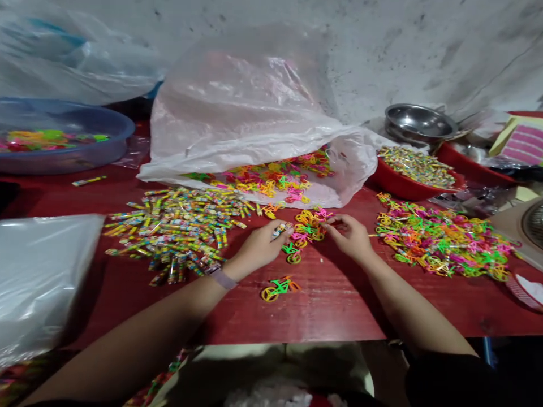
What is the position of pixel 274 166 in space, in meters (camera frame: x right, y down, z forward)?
(0.015, -0.169, 0.621)

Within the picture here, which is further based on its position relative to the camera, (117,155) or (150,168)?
(117,155)

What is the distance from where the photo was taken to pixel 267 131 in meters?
0.46

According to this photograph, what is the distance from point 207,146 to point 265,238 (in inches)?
11.91

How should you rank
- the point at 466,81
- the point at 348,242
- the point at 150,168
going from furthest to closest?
the point at 466,81 → the point at 150,168 → the point at 348,242

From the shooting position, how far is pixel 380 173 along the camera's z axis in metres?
0.64

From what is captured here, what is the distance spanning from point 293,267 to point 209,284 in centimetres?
18.1

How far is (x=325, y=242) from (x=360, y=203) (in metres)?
0.24

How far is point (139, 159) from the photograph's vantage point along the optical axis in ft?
1.96

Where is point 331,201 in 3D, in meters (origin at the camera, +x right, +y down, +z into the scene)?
(0.200, -0.007, 0.566)

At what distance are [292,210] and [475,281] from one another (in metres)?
0.55

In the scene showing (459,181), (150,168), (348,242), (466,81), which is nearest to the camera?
(348,242)

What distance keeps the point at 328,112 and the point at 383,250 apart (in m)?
1.00

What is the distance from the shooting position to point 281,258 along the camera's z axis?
397 mm

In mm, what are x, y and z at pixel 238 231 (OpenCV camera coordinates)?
(-77, 90, 447)

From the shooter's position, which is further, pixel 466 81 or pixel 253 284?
pixel 466 81

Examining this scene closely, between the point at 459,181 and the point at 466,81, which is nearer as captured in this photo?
the point at 459,181

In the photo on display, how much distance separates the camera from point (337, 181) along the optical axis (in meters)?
0.65

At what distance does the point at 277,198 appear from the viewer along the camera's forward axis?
0.56 metres

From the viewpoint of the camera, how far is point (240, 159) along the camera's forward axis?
0.41 meters

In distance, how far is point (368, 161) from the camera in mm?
474

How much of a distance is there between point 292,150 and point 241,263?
0.30 metres

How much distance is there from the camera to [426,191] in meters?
0.56
